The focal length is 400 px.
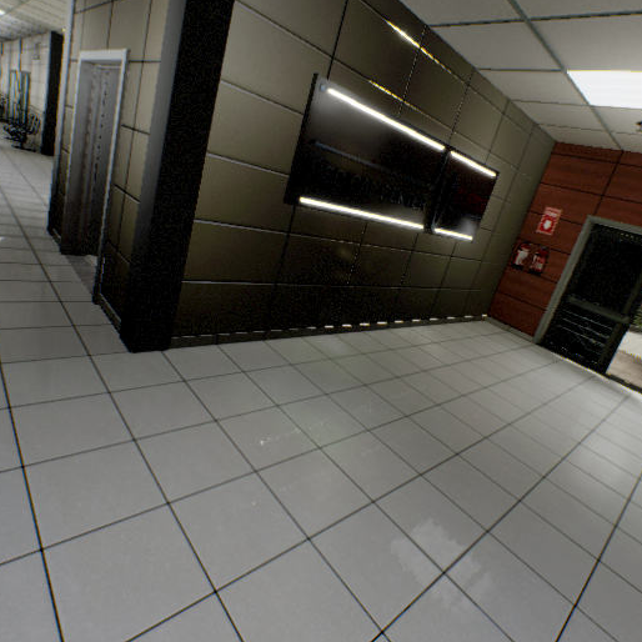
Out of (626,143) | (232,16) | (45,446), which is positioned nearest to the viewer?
(45,446)

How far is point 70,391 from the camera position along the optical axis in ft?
8.60

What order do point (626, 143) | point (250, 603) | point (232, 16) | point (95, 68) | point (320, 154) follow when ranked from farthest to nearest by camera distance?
point (626, 143), point (95, 68), point (320, 154), point (232, 16), point (250, 603)

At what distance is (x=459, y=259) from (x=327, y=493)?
4.50 metres

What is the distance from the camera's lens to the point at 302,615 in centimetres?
173

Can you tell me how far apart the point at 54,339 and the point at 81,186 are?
2312 mm

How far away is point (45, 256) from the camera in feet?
15.0

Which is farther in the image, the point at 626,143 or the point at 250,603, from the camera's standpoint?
the point at 626,143

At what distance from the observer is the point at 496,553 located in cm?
228

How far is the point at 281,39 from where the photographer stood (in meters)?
2.85

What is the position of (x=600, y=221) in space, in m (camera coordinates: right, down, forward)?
(4.38, -1.56, 5.94)

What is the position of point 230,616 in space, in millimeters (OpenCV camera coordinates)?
(-345, 1139, 1659)

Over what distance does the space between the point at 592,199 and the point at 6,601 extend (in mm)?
7599

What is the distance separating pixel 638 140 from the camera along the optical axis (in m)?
4.97

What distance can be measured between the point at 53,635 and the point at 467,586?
1.74 m

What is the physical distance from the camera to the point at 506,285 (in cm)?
708

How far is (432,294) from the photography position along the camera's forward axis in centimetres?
582

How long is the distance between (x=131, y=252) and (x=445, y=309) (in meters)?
4.64

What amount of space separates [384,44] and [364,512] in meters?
3.75

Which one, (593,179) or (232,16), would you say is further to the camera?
(593,179)

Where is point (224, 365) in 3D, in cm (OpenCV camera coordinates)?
(-79, 35, 340)

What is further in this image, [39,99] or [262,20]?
[39,99]

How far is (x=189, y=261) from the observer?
3.19m
